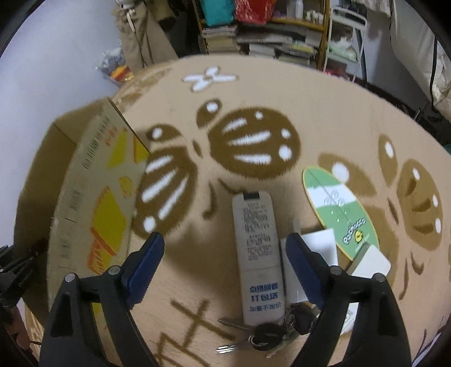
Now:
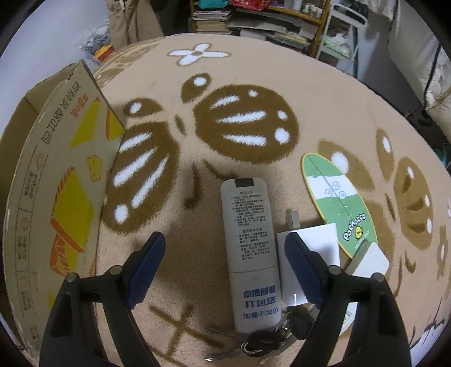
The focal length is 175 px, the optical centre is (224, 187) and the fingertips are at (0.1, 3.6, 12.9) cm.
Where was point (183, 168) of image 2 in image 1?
[201, 185]
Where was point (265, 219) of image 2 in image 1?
[269, 226]
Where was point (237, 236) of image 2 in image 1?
[245, 240]
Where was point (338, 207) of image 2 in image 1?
[338, 214]
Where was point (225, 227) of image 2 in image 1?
[235, 233]
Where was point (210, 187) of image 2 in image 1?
[223, 201]
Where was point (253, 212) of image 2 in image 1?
[258, 220]
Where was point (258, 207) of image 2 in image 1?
[262, 216]
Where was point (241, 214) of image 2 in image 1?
[248, 223]
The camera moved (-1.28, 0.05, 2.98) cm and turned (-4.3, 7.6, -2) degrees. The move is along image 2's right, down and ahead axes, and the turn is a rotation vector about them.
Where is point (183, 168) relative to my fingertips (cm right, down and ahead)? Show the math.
In image 1: (201, 185)
Lens distortion: small
Without the rotation = (201, 185) rotated by (4.3, -7.6, 2) degrees = (177, 170)
Parallax in x = 177 - 183 = -6 px, too small to triangulate
Estimated depth ~ 16.0 cm
Right of the camera = (x - centre x) * depth / focal length = (183 - 224) * 16.0 / 175 = -3.7 cm
Down from the camera = (y - centre y) * depth / focal length = (168 - 187) * 16.0 / 175 = -1.7 cm
From the fingertips = (right, down, depth) - fingertips = (-3.7, -1.7, 16.0) - (0.1, 3.6, 12.9) = (-3.8, -5.3, 3.1) cm
Would closing now pinch that exact spot? no
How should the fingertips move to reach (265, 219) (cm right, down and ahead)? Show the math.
In image 1: (269, 226)
Lens distortion: small
Without the rotation = (269, 226) rotated by (4.3, -7.6, 2) degrees = (243, 213)
Parallax in x = 243 - 265 = -22 px
Pixels from centre = 243 - 224 = 19 px
Depth = (focal length * move right - pixels from centre * move ahead) / parallax = (175 * (-1.28) - 19 * 2.98) / (-22) = (-224 - 56.62) / (-22) = -280.62 / (-22) = 12.8 cm
Right of the camera = (x - centre x) * depth / focal length = (265 - 224) * 12.8 / 175 = 3.0 cm
Down from the camera = (y - centre y) * depth / focal length = (219 - 187) * 12.8 / 175 = 2.3 cm
From the fingertips = (right, down, depth) - fingertips = (3.0, 2.3, 12.8) - (0.1, 3.6, 12.9) = (2.9, -1.3, -0.1) cm
Would closing now pinch that exact spot? maybe
